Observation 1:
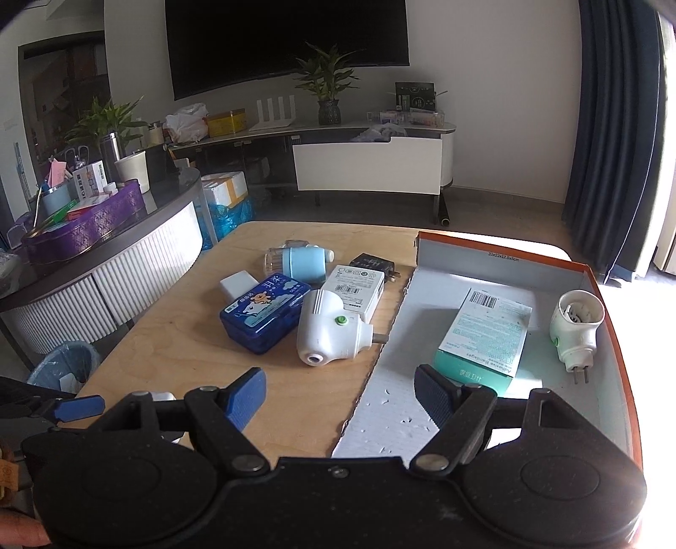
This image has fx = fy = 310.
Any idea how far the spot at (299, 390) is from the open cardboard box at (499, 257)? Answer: 0.9 ft
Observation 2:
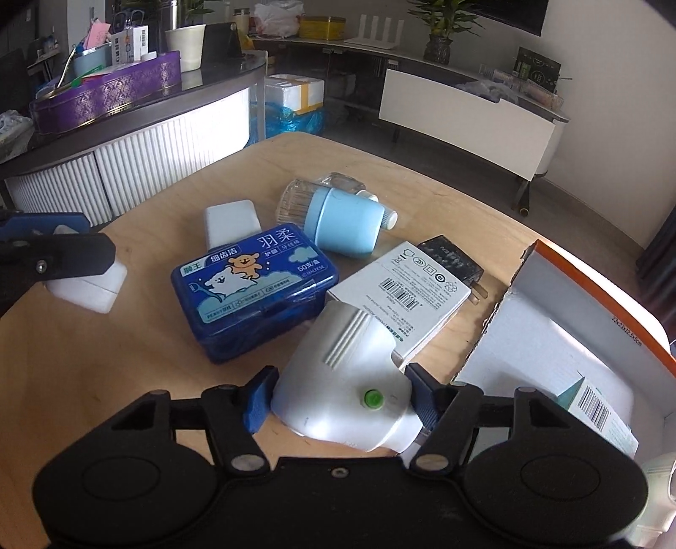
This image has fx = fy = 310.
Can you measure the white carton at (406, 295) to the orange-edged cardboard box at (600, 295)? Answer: 0.5 ft
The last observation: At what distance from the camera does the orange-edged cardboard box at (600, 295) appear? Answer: 0.6 ft
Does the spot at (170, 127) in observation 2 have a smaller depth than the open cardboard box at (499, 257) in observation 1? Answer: no
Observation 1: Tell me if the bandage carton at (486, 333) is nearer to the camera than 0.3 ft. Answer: no
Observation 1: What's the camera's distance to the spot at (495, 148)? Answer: 4.4 ft
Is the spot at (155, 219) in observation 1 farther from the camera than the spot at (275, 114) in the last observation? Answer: no
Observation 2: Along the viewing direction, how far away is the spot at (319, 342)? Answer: 0.4 ft
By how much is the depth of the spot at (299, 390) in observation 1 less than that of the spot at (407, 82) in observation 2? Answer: 2.0 ft
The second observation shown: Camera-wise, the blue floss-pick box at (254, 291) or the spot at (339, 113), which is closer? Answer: the blue floss-pick box at (254, 291)
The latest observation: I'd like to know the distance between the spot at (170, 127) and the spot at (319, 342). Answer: 1.8 ft
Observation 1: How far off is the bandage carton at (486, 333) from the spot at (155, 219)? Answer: 2.0 ft
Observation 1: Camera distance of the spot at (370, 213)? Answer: 4.9 ft
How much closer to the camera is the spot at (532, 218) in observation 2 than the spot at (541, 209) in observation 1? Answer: 1.2 ft
